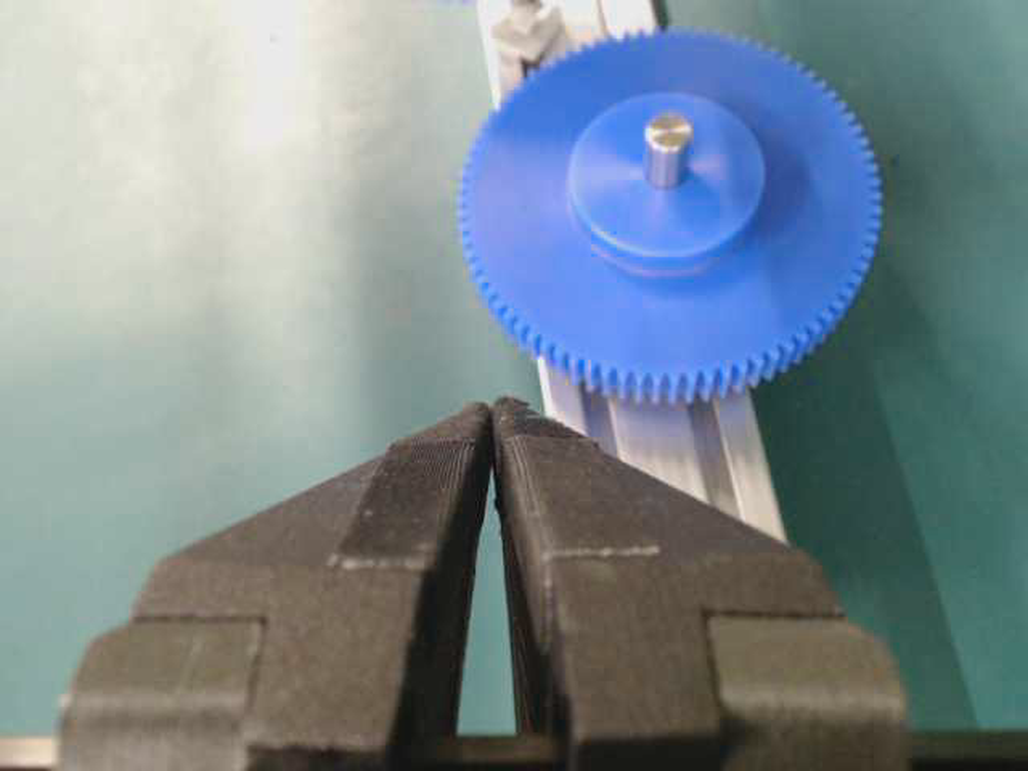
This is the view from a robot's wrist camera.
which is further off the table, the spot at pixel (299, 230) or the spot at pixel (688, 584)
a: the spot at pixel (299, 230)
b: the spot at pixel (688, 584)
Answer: b
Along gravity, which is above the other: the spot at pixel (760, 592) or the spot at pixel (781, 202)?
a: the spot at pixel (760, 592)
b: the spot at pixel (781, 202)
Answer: a
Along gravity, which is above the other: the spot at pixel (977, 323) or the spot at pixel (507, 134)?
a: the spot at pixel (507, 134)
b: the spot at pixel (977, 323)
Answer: a
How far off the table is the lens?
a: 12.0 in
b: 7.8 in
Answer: a
